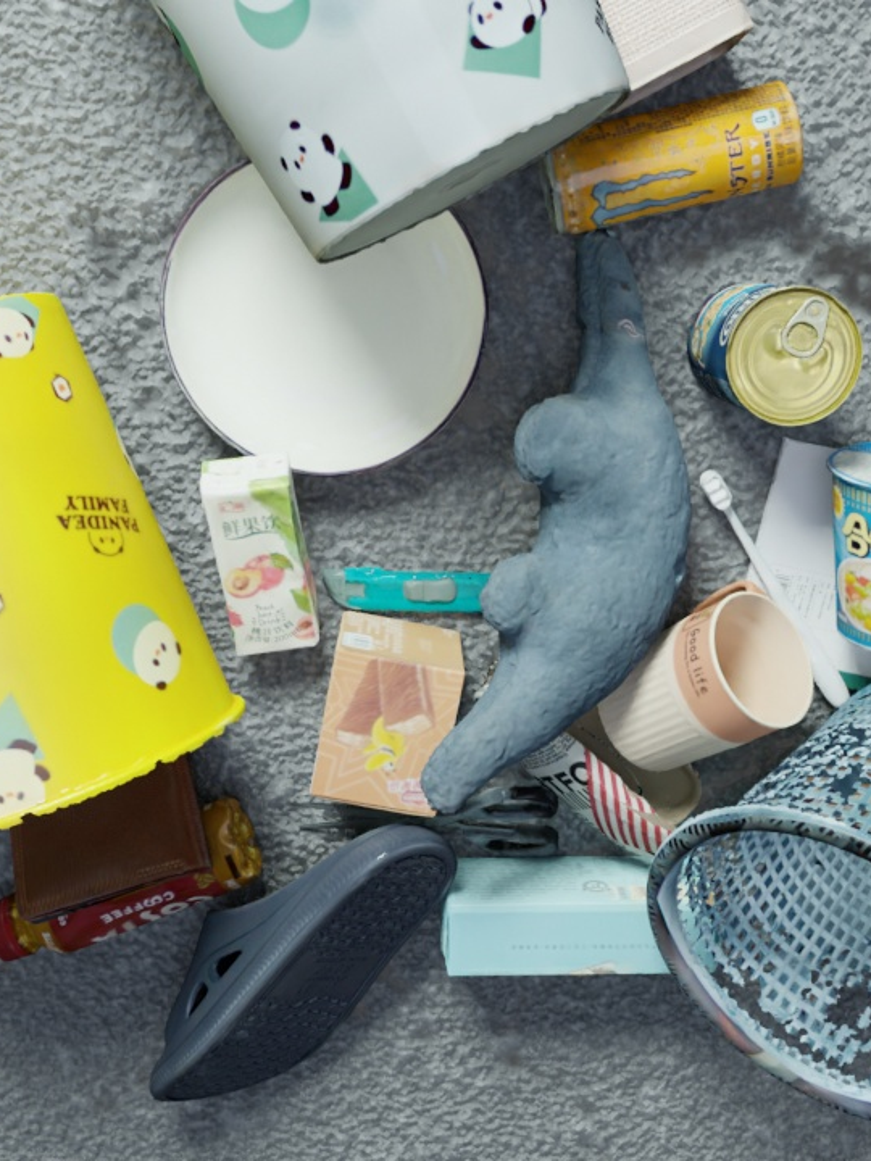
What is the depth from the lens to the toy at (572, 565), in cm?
86.8
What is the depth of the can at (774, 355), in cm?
85.3
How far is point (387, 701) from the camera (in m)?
0.867
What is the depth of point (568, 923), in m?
0.923
